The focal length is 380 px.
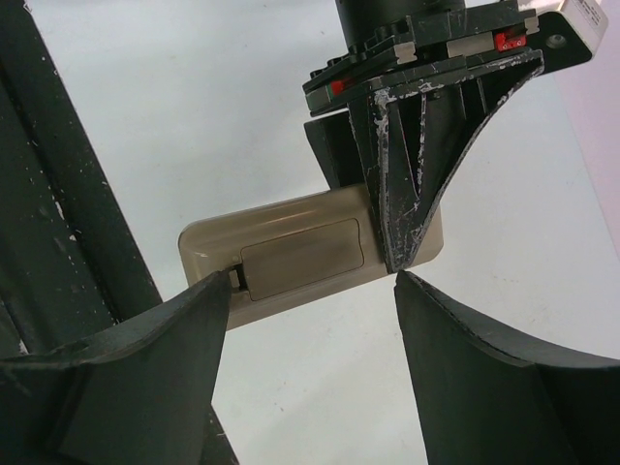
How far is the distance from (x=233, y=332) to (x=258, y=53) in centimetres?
28.6

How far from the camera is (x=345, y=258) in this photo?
17.2 cm

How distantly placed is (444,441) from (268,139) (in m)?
0.34

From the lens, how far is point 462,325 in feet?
0.29

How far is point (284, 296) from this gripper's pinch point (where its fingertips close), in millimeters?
22

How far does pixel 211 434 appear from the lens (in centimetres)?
34.3

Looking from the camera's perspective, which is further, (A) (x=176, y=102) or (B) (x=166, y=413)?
(A) (x=176, y=102)

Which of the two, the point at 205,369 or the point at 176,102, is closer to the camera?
the point at 205,369

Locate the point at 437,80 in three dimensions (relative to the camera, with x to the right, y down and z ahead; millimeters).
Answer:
(50, -63, 153)

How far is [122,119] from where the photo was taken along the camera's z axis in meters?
0.33

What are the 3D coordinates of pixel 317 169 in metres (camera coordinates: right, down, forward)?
(0.003, -0.072, 0.412)

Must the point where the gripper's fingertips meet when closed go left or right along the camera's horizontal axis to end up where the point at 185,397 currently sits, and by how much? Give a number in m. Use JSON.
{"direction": "left", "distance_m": 0.033}

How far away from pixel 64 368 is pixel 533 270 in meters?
0.61

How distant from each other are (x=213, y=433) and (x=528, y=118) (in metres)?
0.60

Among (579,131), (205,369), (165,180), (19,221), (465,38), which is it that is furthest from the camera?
(579,131)

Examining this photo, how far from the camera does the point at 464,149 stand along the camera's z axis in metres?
0.17

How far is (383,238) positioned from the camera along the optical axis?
17.4 centimetres

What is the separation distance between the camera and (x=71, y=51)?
322mm

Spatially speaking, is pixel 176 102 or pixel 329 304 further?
pixel 329 304

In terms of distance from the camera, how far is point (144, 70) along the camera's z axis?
347 millimetres

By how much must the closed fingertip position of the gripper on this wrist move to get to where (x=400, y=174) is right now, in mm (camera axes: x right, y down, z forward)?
(38, -43, 14)

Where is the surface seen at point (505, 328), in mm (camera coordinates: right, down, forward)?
(44, 22, 87)

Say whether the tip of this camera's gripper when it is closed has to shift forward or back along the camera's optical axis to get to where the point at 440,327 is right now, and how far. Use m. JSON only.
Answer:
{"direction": "back", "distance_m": 0.055}

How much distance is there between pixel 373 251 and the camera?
17.6 cm

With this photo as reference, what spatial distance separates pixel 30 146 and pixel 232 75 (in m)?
0.19

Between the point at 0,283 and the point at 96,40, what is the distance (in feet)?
0.72

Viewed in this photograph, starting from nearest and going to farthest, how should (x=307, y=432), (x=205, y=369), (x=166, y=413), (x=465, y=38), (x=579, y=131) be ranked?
(x=166, y=413) < (x=205, y=369) < (x=465, y=38) < (x=307, y=432) < (x=579, y=131)
